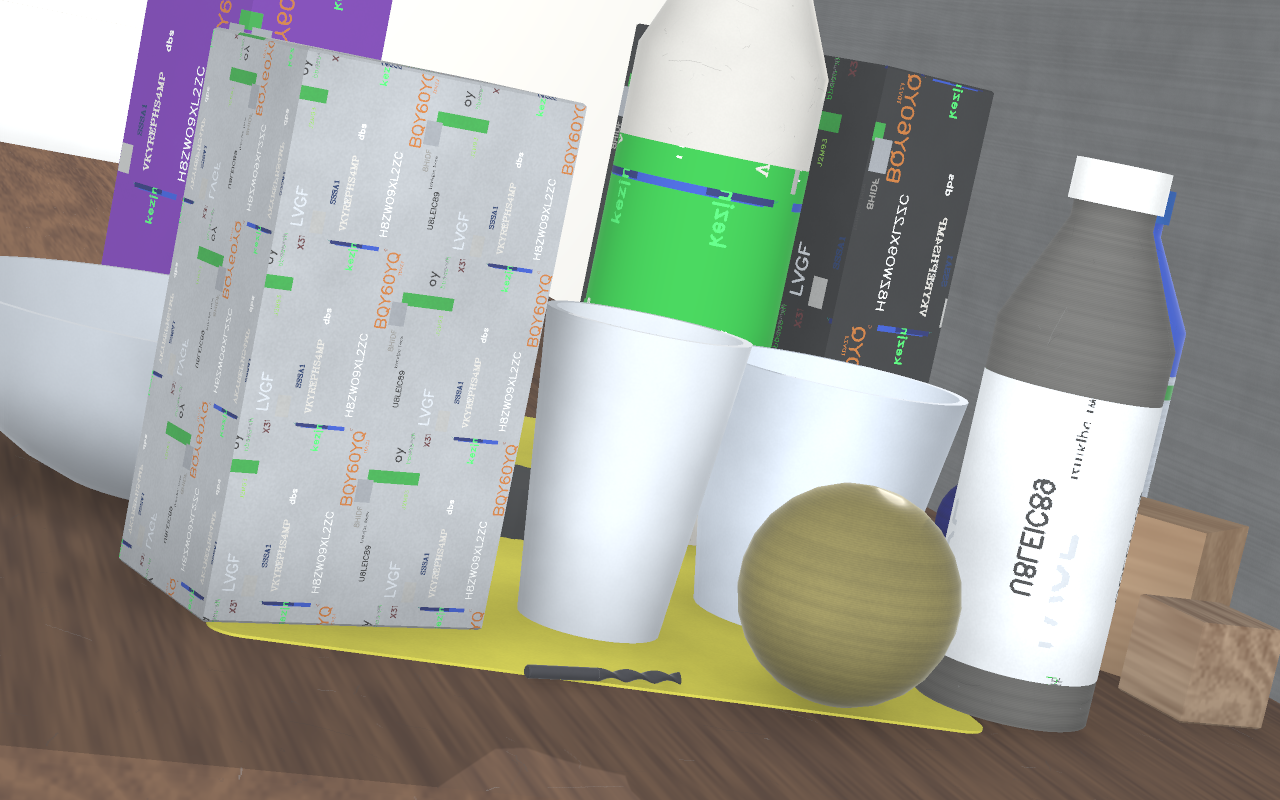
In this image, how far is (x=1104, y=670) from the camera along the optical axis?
2.624ft

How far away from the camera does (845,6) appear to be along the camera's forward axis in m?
2.071

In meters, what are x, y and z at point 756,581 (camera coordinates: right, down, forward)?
(0.034, 0.053, 0.650)

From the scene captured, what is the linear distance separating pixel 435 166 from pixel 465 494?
0.098m

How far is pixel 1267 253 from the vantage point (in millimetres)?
1387

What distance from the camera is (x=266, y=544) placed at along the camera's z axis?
0.622 metres

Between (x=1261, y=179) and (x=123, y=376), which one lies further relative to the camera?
(x=1261, y=179)

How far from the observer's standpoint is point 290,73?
60.2 centimetres

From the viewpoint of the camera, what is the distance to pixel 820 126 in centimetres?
91.5

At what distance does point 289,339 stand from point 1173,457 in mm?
950

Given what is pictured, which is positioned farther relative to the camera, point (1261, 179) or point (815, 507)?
point (1261, 179)

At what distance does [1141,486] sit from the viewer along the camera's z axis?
694mm

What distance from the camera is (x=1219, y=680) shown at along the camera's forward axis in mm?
747

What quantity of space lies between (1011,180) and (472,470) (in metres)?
1.127

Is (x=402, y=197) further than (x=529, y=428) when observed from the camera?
No

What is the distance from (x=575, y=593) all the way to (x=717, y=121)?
230 mm

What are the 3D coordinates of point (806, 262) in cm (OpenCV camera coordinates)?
(6.8, -5.6, 91.6)
